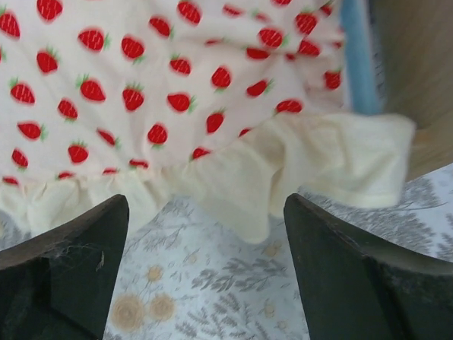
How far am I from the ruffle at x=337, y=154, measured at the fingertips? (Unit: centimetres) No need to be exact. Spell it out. twelve centimetres
